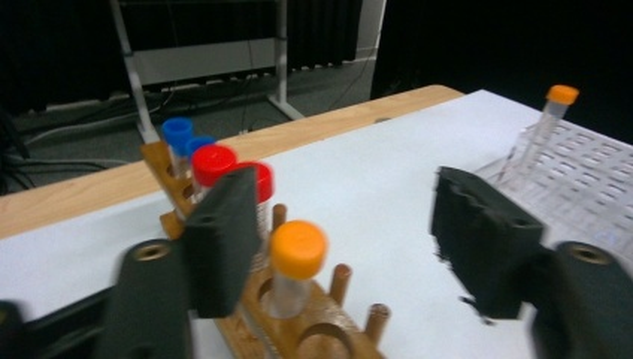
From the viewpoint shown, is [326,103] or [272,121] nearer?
[272,121]

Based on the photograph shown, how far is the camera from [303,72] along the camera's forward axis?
247.6 centimetres

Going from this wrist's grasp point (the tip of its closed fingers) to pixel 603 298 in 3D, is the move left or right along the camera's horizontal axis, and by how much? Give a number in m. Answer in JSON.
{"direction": "right", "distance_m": 0.036}

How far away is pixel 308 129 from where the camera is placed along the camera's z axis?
500mm

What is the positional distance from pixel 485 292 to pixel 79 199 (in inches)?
15.45

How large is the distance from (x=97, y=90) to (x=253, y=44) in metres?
0.944

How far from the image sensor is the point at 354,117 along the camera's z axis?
1.793 ft

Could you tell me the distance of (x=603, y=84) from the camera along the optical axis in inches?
34.28

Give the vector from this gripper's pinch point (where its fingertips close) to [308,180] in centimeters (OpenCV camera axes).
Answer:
(-1.9, -0.7, 24.9)

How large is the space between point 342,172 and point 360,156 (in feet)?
0.148

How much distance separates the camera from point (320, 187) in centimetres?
35.4

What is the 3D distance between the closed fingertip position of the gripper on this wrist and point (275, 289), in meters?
0.050

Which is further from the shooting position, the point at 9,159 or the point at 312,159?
the point at 9,159

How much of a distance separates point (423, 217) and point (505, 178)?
0.120m

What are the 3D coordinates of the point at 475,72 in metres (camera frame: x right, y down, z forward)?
(0.614, -0.415, 1.246)

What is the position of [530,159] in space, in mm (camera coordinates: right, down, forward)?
(225, -22, 338)

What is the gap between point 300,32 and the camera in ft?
7.532

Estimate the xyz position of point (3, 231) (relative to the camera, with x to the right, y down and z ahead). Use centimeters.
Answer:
(-29.0, 4.7, 29.9)

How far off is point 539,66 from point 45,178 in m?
1.850

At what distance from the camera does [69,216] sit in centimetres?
32.0

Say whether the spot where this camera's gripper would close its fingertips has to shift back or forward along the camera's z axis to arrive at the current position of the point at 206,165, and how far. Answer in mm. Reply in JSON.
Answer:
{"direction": "forward", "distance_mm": 34}

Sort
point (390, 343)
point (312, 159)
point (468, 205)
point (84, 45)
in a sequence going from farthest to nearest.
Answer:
1. point (84, 45)
2. point (312, 159)
3. point (390, 343)
4. point (468, 205)

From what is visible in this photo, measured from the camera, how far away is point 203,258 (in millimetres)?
71

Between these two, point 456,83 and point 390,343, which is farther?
point 456,83

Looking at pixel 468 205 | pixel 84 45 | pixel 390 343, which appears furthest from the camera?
pixel 84 45

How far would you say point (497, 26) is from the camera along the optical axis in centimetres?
111.3

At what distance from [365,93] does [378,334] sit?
218.5 cm
